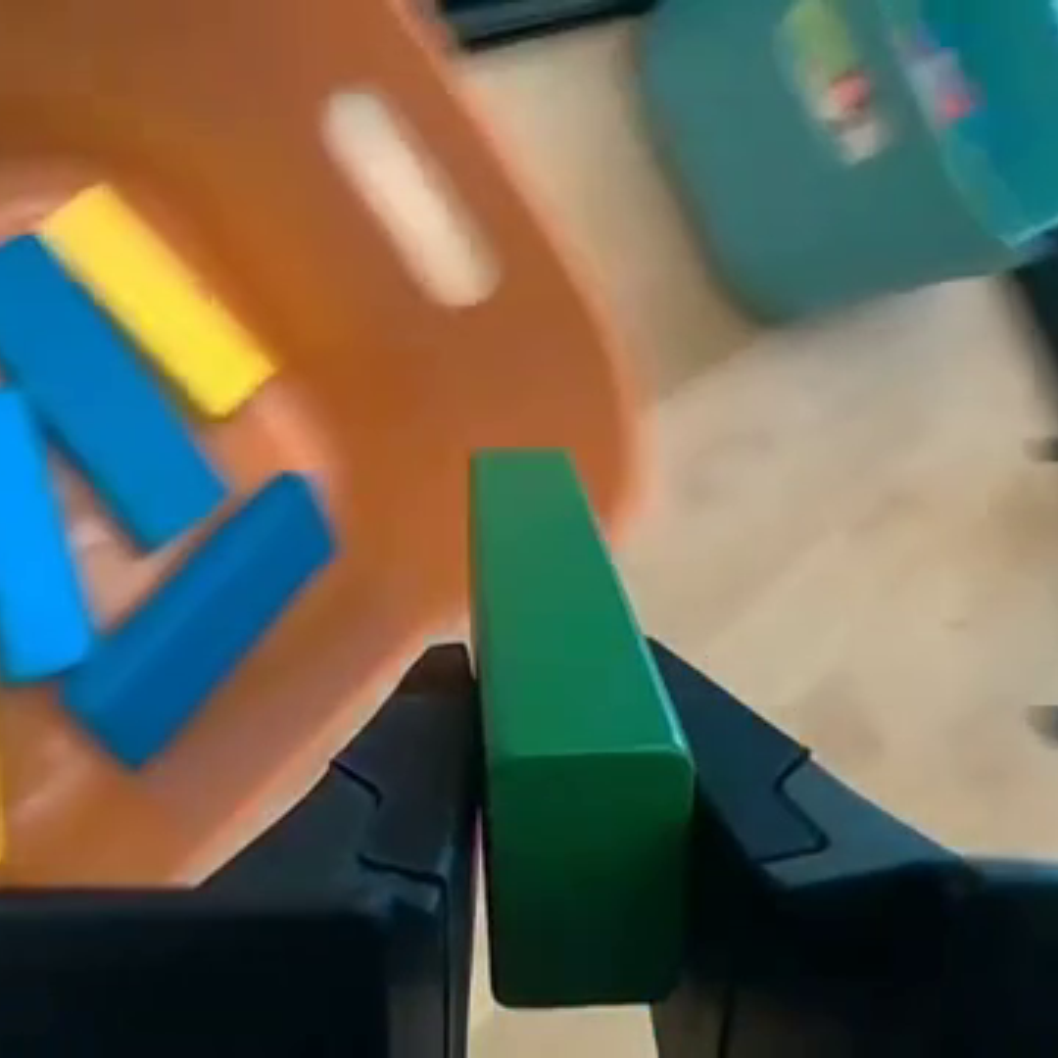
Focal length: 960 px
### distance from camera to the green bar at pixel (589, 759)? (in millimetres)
69

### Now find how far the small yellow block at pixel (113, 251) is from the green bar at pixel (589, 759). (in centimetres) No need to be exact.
24

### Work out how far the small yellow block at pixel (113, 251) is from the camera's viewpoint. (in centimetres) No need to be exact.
27

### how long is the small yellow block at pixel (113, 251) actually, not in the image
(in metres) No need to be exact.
0.07

